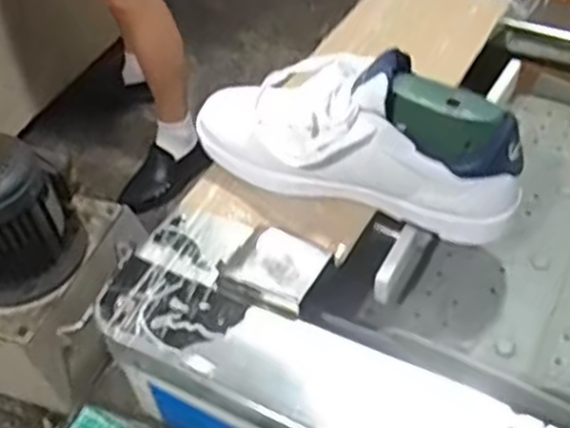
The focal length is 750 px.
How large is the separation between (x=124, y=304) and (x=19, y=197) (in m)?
0.64

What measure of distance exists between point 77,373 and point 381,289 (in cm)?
94.4

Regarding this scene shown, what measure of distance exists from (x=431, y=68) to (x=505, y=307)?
0.881ft

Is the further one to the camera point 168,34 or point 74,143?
point 74,143

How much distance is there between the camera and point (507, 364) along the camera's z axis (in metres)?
0.60

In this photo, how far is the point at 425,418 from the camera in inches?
20.20

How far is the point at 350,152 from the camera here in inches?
22.84

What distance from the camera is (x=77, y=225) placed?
134.0cm

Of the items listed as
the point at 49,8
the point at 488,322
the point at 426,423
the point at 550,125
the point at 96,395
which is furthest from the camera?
the point at 49,8

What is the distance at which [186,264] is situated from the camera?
0.62 meters

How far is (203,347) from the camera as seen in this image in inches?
22.61

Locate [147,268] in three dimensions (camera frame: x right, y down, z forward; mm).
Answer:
(-111, 44, 624)

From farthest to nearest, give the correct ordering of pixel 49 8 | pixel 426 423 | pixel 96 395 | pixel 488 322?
pixel 49 8 → pixel 96 395 → pixel 488 322 → pixel 426 423

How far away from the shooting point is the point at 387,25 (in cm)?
83.2

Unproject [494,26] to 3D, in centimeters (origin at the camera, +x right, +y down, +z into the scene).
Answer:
(22.8, -20.5, 80.0)

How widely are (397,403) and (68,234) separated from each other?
0.92 meters

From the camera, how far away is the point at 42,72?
6.058 ft

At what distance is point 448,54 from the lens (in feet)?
2.55

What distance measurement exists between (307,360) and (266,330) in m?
0.04

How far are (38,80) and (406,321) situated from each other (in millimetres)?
1463

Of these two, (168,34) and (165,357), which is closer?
(165,357)

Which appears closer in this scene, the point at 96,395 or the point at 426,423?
the point at 426,423

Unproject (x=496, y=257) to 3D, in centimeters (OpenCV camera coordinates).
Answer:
(19.4, 4.0, 67.6)
